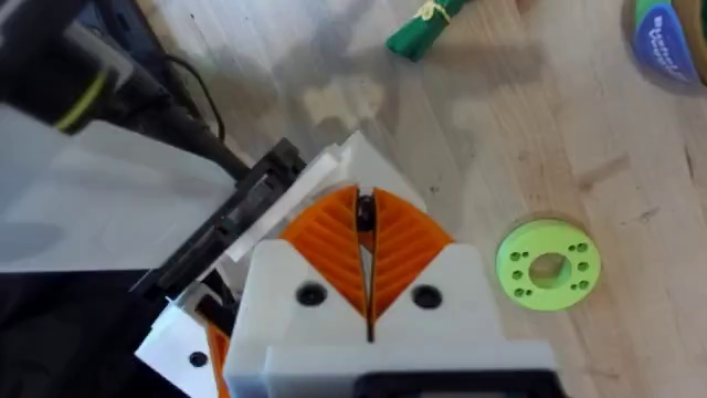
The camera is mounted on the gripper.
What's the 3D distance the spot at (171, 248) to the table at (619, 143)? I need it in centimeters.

The segment joining the spot at (171, 248) and the table at (619, 143) has a length of 36.4 cm.

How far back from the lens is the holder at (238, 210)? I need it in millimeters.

The holder at (238, 210) appears at a camera distance of 194 mm.

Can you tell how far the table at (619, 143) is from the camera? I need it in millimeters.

The table at (619, 143) lies at roughly 354 mm from the camera.

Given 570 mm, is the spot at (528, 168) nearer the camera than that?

yep

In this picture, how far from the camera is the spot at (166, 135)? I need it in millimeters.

Looking through the camera, the spot at (166, 135) is about 202 mm away.

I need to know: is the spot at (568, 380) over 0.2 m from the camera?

yep

